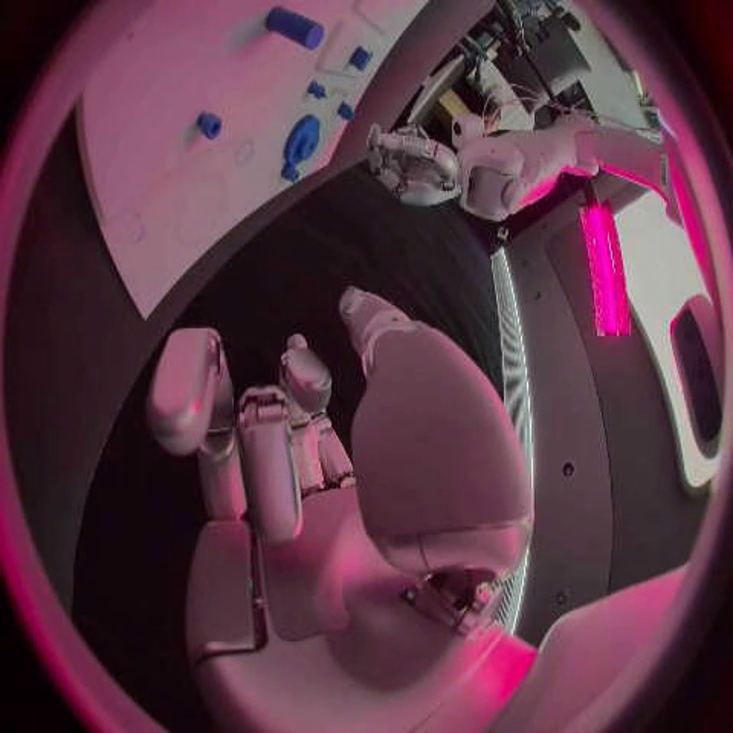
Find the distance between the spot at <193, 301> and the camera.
0.220 m.
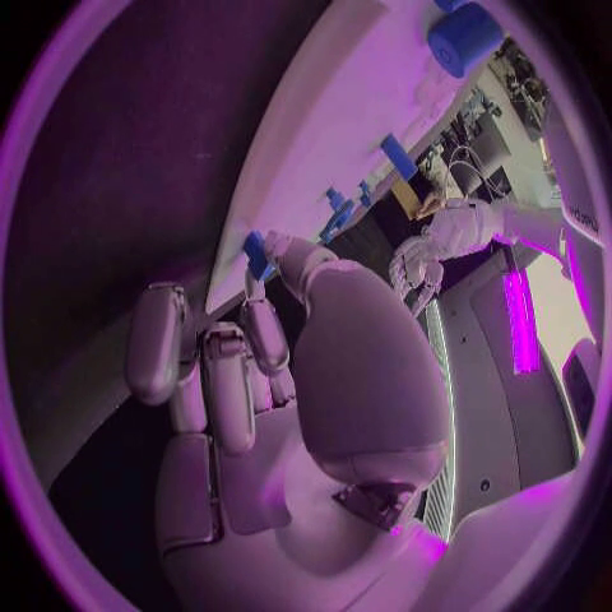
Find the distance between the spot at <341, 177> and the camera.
0.130 m.
